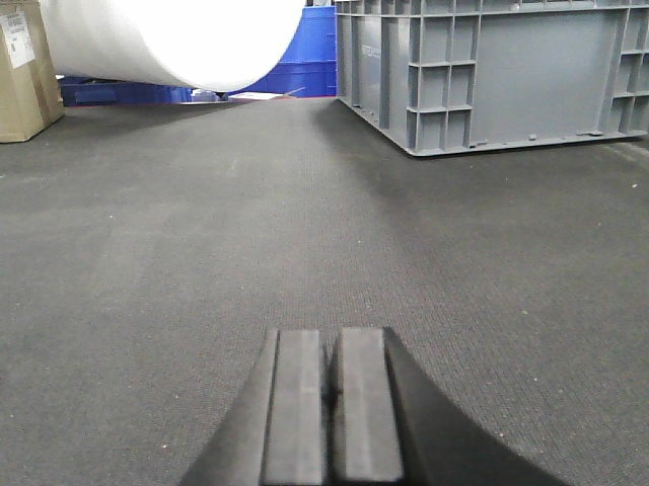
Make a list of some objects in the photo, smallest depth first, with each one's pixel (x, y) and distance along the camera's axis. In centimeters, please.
gray plastic crate: [436, 77]; 71.7 cm
cardboard box: [30, 101]; 96.5 cm
white cylindrical roll: [221, 46]; 110.8 cm
blue plastic crate: [75, 92]; 130.4 cm
blue plastic crate: [314, 39]; 145.1 cm
blue plastic crate: [312, 79]; 149.6 cm

